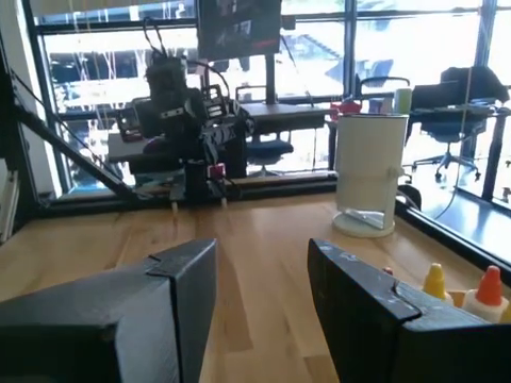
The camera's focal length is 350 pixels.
Input: I need to know whether the small bottle at pixel <484, 303> is less than 20 in from the hand's fingertips.
1) Yes
2) No
Output: 1)
